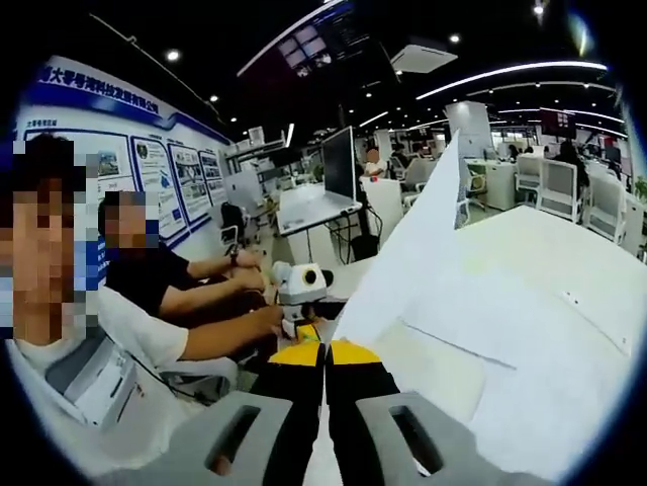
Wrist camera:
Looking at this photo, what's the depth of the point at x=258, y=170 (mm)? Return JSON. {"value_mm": 4508}
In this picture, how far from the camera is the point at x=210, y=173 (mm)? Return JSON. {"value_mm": 3239}
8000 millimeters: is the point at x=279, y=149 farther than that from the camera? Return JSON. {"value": false}
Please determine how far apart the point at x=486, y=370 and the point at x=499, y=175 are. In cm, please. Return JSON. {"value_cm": 356.8}
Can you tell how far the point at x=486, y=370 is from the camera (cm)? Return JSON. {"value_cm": 19.9}
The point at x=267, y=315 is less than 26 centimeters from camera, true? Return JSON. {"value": false}
